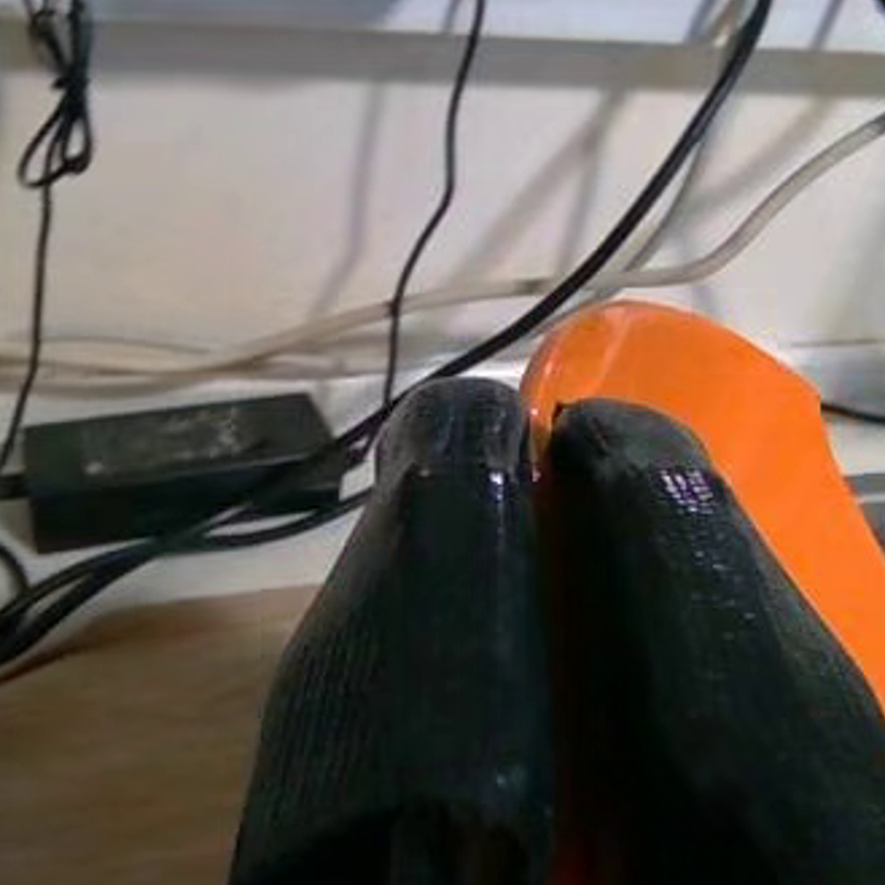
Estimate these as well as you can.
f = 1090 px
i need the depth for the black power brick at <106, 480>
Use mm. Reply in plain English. The estimated depth of the black power brick at <106, 480> from the camera is 443 mm.
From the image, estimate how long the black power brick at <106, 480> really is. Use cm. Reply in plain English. Measured end to end, the black power brick at <106, 480> is approximately 11.9 cm.
